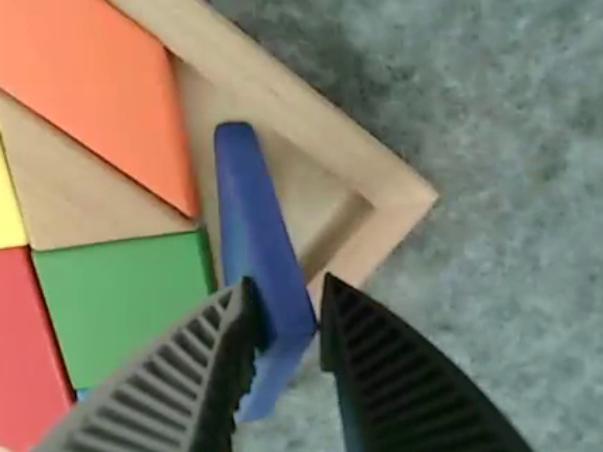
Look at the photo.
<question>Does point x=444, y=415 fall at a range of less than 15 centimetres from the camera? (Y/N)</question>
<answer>Y</answer>
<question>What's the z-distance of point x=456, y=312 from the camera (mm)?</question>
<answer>Estimated at 154 millimetres.</answer>
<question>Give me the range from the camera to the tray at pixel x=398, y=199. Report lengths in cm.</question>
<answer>It's roughly 13.2 centimetres from the lens.</answer>
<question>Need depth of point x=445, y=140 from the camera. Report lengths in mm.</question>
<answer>I'd say 136 millimetres.</answer>
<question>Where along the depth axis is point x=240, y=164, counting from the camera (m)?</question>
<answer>0.126 metres from the camera.</answer>
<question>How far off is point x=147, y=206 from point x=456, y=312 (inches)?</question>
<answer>I'd say 3.0 inches.</answer>
